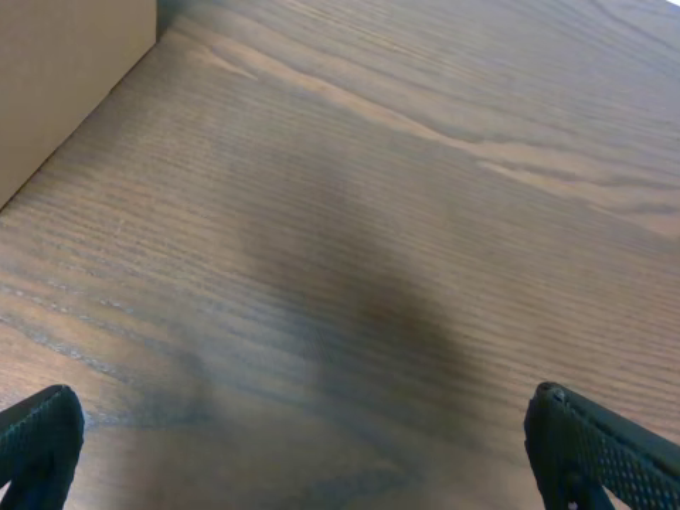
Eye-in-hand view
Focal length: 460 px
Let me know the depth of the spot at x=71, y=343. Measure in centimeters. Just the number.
15.9

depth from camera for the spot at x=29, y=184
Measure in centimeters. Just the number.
18.1

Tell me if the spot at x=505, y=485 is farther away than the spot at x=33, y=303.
yes

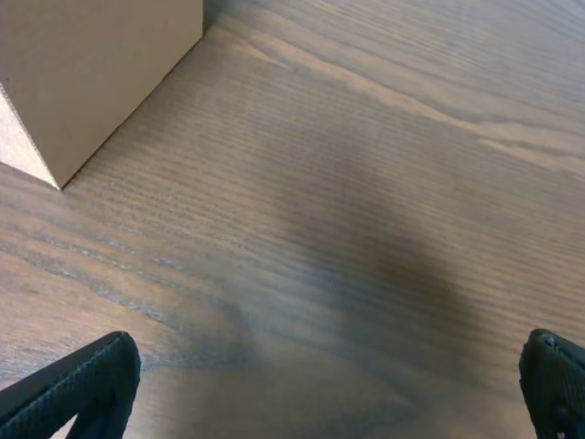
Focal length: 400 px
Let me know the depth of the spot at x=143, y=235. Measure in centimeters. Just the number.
18.8

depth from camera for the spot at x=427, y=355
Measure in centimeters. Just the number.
18.5

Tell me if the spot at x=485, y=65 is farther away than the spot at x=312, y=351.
yes

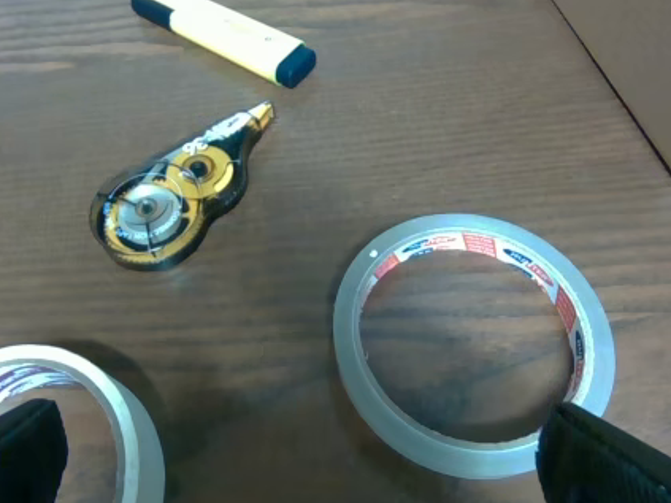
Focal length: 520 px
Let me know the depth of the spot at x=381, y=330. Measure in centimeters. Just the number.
19.4

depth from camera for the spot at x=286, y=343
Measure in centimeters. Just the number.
19.2

